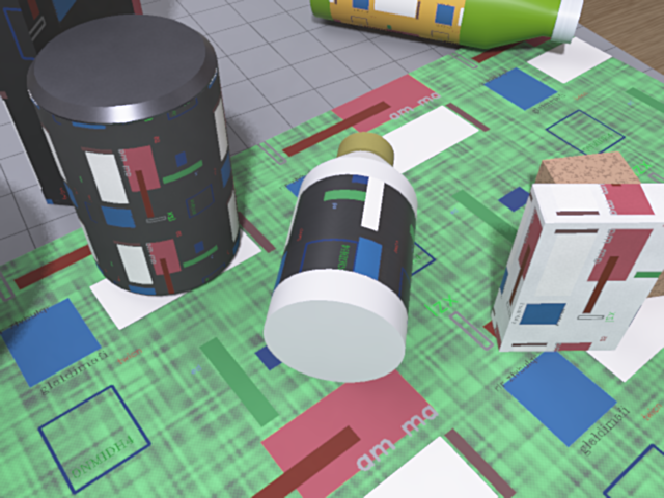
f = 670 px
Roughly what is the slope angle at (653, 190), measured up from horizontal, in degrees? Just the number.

0

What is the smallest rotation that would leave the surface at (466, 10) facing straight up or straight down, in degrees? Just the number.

74

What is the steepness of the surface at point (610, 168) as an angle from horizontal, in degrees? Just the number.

0

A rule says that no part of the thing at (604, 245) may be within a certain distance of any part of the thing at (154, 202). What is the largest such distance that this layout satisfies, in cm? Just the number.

12.9

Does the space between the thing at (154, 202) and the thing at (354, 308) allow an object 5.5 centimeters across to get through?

Nope.

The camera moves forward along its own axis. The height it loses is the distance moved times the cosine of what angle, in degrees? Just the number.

42

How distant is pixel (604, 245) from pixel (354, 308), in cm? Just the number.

9.7

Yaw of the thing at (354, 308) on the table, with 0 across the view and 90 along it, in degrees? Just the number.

82

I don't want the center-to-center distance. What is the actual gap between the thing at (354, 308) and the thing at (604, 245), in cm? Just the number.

4.0

